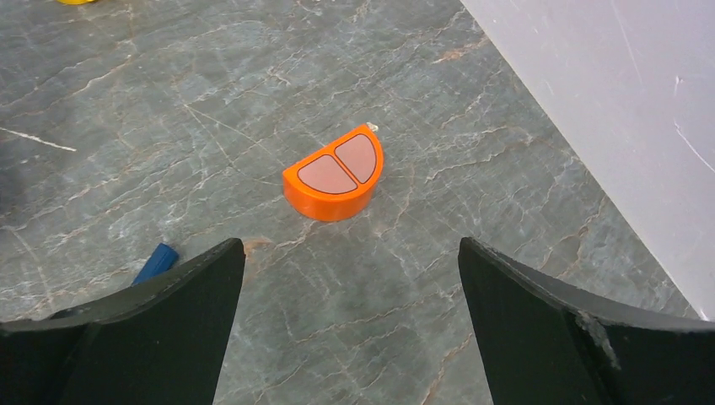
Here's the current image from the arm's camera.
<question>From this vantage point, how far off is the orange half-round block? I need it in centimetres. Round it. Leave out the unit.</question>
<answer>21</answer>
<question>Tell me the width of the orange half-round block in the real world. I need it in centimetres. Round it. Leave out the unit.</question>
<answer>6</answer>
